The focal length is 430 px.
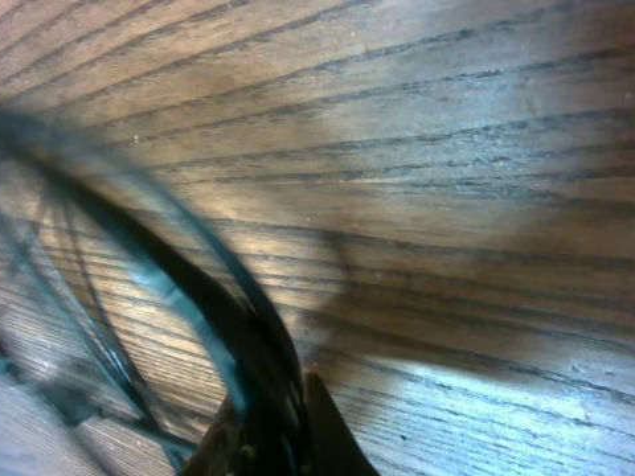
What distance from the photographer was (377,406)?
107 mm

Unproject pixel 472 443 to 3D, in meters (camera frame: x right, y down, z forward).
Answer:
(0.035, 0.046, 0.098)

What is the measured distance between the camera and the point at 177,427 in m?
0.151

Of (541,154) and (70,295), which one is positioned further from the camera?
(70,295)

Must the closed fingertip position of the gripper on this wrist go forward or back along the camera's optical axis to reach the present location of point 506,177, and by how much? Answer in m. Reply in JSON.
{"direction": "back", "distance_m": 0.020}

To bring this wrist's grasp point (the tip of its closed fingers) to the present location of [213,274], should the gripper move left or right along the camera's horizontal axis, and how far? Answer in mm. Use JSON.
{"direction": "left", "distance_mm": 23}

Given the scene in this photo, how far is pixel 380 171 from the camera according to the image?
3.34 inches

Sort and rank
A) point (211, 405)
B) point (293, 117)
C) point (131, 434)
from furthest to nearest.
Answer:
point (131, 434)
point (211, 405)
point (293, 117)

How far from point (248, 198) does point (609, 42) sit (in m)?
0.073

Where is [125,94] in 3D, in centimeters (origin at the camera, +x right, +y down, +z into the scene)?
(-5.0, -3.8, 10.9)

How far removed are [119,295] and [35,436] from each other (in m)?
0.155

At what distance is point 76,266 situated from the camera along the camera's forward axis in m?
0.147

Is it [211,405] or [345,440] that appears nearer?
[345,440]

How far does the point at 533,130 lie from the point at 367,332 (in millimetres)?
54

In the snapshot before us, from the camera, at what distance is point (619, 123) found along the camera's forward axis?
0.215 feet

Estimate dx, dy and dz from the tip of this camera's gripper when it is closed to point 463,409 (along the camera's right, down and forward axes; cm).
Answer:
(3.7, 0.3, 0.1)

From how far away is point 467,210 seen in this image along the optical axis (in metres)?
0.080

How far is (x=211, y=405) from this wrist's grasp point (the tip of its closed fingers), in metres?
0.055

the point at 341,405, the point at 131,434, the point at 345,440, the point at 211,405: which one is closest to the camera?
the point at 345,440

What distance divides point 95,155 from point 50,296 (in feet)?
0.246

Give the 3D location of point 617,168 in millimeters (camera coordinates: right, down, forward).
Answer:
(46, -11, 68)

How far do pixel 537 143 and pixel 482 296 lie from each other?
30mm

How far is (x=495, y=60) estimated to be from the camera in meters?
0.070

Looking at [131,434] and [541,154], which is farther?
[131,434]

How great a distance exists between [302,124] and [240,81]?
0.017 metres

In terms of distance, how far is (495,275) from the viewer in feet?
0.269

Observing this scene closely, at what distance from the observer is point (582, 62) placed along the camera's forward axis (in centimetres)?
6.5
